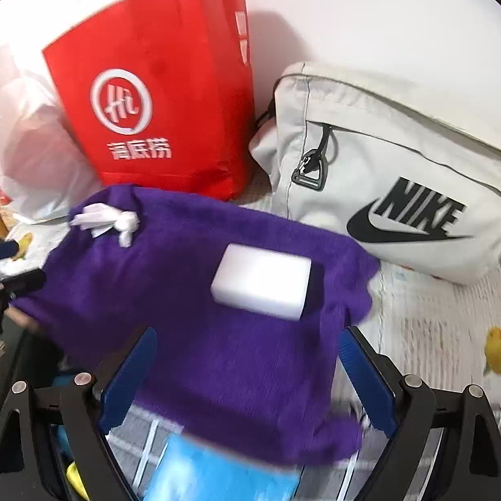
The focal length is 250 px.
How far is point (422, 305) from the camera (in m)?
0.217
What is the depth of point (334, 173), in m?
0.210
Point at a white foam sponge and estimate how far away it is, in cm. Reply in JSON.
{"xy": [254, 279], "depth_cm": 21.2}
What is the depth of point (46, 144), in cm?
25.1
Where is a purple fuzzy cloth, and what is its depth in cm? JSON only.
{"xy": [247, 381], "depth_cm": 19.1}
